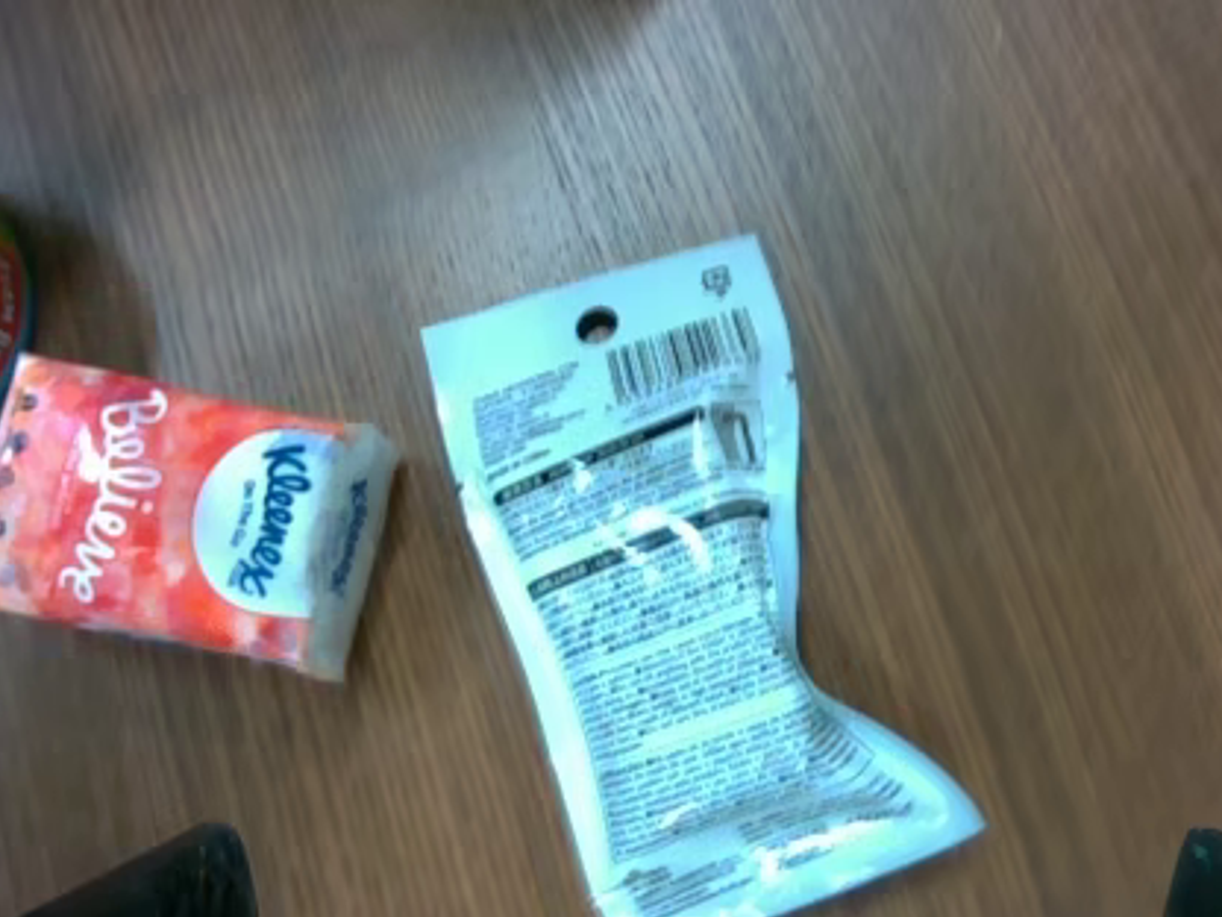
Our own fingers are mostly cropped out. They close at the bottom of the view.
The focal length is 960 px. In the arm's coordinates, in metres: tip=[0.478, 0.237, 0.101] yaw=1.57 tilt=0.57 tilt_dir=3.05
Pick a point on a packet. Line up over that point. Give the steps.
Packet: pixel (750, 803)
Going straight down, the gripper lands at: (684, 774)
Gap right in the image ≈ 0.012 m
Gap up in the image ≈ -0.006 m
Image right, in the arm's axes = (cos(yaw), sin(yaw)) = (cos(1.57), sin(1.57)) = (0.001, 1.000)
Image up, in the arm's axes = (-sin(yaw), cos(yaw)) = (-1.000, 0.001)
Move = gap right * image right + gap up * image up = 0.012 * (0.001, 1.000) + (-0.006) * (-1.000, 0.001) = (0.006, 0.012) m
Goal = tip + move = (0.478, 0.237) + (0.006, 0.012) = (0.484, 0.249) m
Distance to move = sqrt(0.006^2 + 0.012^2) = 0.013 m
Lined up already (within 0.02 m)? 0.013 < 0.02, so yes
